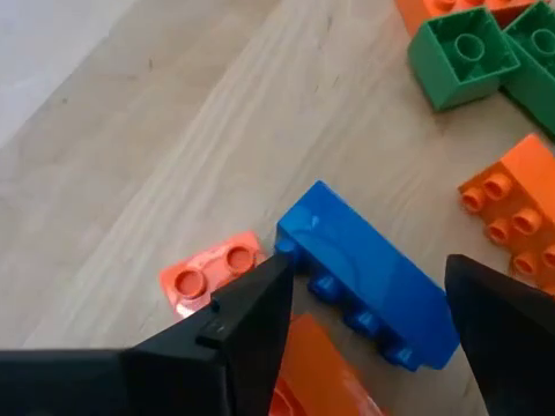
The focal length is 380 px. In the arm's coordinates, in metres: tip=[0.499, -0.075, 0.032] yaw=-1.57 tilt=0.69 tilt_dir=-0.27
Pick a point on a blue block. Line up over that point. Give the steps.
Blue block: pixel (360, 283)
Spot straight below the gripper: (368, 276)
Error right in the image ≈ -0.003 m
Error up in the image ≈ -0.002 m
Image right, in the arm's axes = (cos(yaw), sin(yaw)) = (cos(-1.57), sin(-1.57)) = (0.001, -1.000)
Image up, in the arm's axes = (-sin(yaw), cos(yaw)) = (1.000, 0.001)
Move = error right × image right + error up × image up = -0.003 × (0.001, -1.000) + (-0.002) × (1.000, 0.001) = (-0.002, 0.003) m
Target = tip + move = (0.499, -0.075) + (-0.002, 0.003) = (0.497, -0.072) m
Distance to move = √((-0.002)² + 0.003²) = 0.004 m
Already lined up (within 0.02 m)? 0.004 < 0.02, so yes
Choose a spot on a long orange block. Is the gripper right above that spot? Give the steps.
Long orange block: pixel (545, 225)
Spot straight below the gripper: (368, 276)
Error right in the image ≈ 0.064 m
Error up in the image ≈ 0.019 m
Image right, in the arm's axes = (cos(yaw), sin(yaw)) = (cos(-1.57), sin(-1.57)) = (0.001, -1.000)
Image up, in the arm's axes = (-sin(yaw), cos(yaw)) = (1.000, 0.001)
Move = error right × image right + error up × image up = 0.064 × (0.001, -1.000) + 0.019 × (1.000, 0.001) = (0.019, -0.064) m
Target = tip + move = (0.499, -0.075) + (0.019, -0.064) = (0.518, -0.139) m
Distance to move = √(0.019² + (-0.064)²) = 0.067 m
Lined up (within 0.02 m)? 0.067 ≥ 0.02, so no
